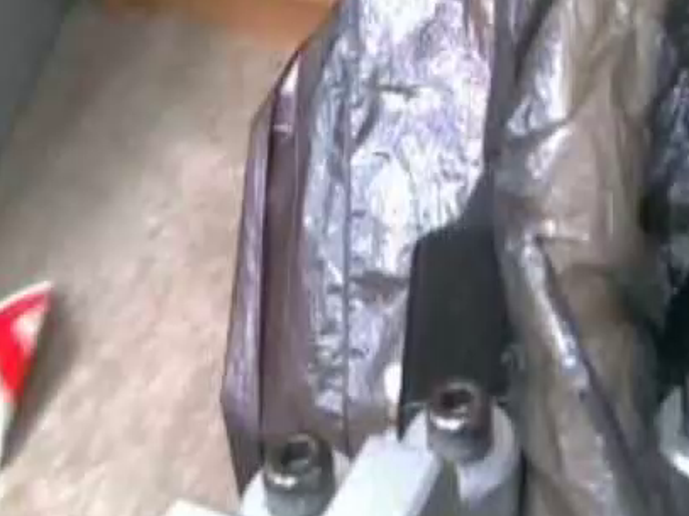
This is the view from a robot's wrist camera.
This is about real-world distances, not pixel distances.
**Point [29, 285] and point [14, 151]: distance?**
0.105 m.

**Seen from the camera, which is farther off, point [222, 82] or point [80, 437]?**
Point [222, 82].

**i need the depth for point [14, 151]**
0.701 m.

**Are the camera and point [188, 171] separated by more than 0.28 m?**
Yep.

**camera to point [203, 21] distance pls**
0.752 m.

